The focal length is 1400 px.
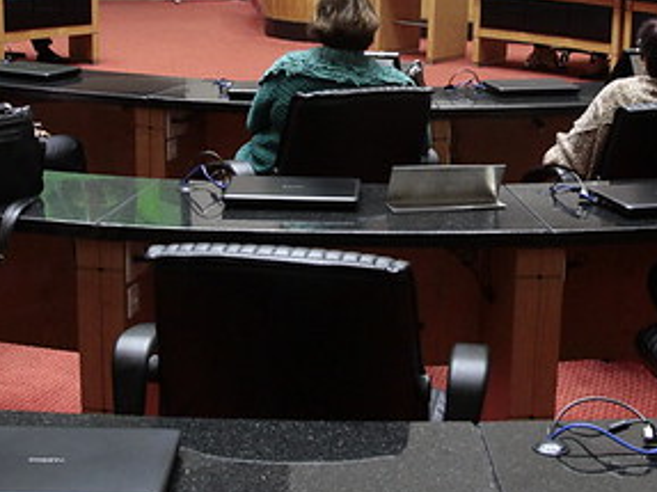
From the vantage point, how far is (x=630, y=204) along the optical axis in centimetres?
350

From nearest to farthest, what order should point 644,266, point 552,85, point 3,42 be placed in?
point 644,266 < point 552,85 < point 3,42

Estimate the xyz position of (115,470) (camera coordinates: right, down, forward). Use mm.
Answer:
(-295, 310, 1978)

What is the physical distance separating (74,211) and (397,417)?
1328mm

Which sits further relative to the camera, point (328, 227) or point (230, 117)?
point (230, 117)

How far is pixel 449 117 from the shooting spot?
5687mm

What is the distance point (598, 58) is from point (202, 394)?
30.0 feet

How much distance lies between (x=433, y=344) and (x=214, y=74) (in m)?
6.96

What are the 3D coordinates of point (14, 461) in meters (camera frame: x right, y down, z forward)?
(-0.44, 0.30, 2.00)

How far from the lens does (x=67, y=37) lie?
11.7m

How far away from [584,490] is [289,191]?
176 cm

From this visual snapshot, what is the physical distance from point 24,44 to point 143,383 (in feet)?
31.2

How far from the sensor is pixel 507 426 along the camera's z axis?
222cm

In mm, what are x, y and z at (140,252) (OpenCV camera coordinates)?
(-481, 16, 3620)

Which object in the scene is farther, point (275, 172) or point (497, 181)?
point (275, 172)

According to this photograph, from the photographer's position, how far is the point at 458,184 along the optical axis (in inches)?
141

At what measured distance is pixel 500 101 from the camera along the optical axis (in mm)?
5683

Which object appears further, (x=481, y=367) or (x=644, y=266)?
(x=644, y=266)

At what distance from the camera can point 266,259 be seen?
2380 millimetres

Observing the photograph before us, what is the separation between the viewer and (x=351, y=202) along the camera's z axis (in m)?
3.53

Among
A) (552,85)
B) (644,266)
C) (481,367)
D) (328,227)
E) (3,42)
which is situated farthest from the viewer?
(3,42)

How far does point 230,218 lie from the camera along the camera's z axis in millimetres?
3504

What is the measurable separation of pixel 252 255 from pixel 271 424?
0.31m
